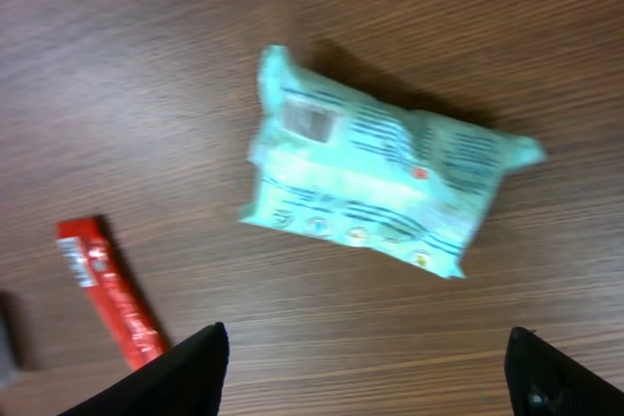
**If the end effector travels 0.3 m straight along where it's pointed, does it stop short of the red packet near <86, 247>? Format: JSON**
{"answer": false}

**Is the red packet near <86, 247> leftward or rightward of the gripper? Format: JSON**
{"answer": "left"}

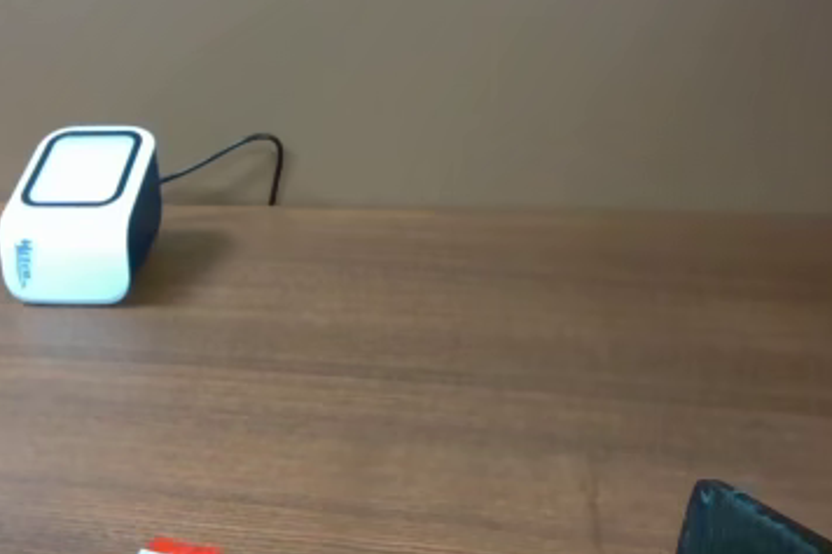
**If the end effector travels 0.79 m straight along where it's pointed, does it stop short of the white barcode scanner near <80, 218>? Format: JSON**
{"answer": false}

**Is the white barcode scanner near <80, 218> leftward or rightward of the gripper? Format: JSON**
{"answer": "left"}

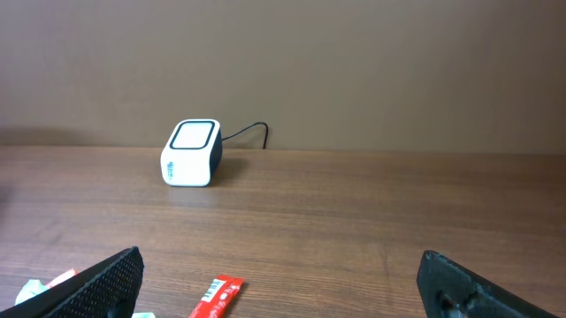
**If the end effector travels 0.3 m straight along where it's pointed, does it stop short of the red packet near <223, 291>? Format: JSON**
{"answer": false}

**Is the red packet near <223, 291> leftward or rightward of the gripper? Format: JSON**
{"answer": "left"}

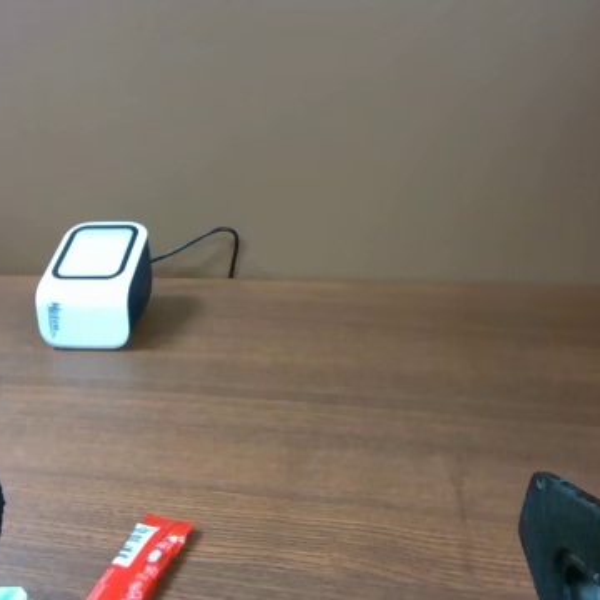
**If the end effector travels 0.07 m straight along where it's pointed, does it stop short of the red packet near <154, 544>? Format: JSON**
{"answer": true}

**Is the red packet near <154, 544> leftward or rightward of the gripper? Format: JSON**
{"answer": "left"}

